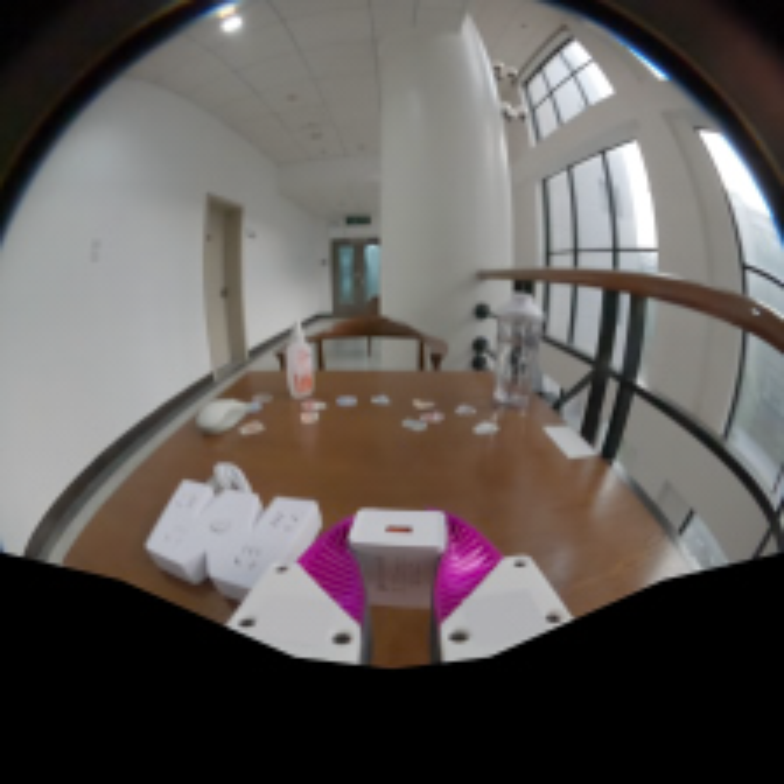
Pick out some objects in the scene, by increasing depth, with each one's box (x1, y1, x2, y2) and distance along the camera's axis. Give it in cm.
1. white power strip: [228, 564, 364, 665], 6.7 cm
2. white power strip: [438, 556, 570, 662], 6.8 cm
3. white power strip: [147, 480, 262, 584], 22.4 cm
4. white power strip: [206, 497, 322, 602], 23.6 cm
5. white paper card: [542, 427, 595, 458], 44.1 cm
6. white computer mouse: [196, 399, 248, 434], 45.2 cm
7. clear plastic bottle: [494, 290, 542, 410], 49.2 cm
8. white squeeze bottle: [287, 322, 315, 399], 56.6 cm
9. wooden chair: [276, 315, 448, 371], 101.4 cm

